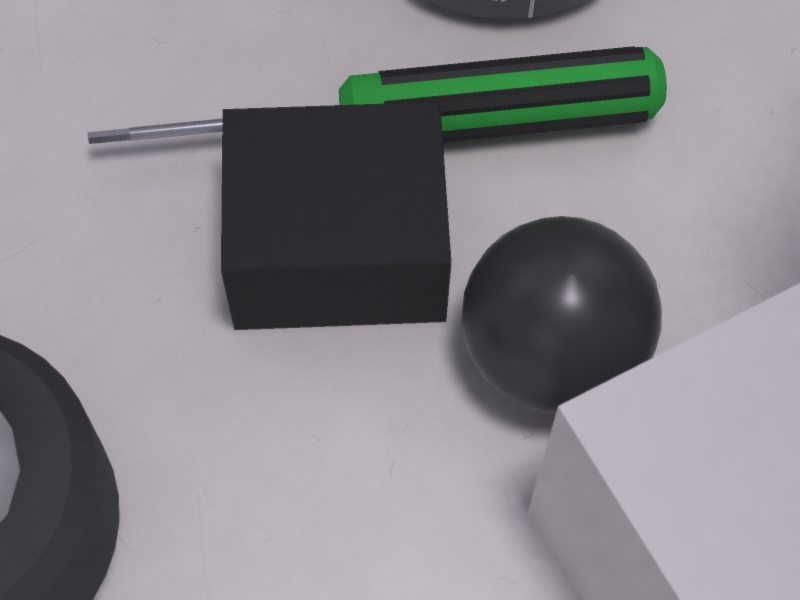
Input: camera to the block at <334, 215> distance pls
(Unit: m)
Output: That's 0.306 m.
Input: What's nearer the camera in this picture, the ball at <559, 311> or the screwdriver at <495, 95>?
Output: The closer one is the ball.
Input: Work out which of point <678, 486> and point <9, 10> is closer to the camera.
Output: Point <678, 486> is closest.
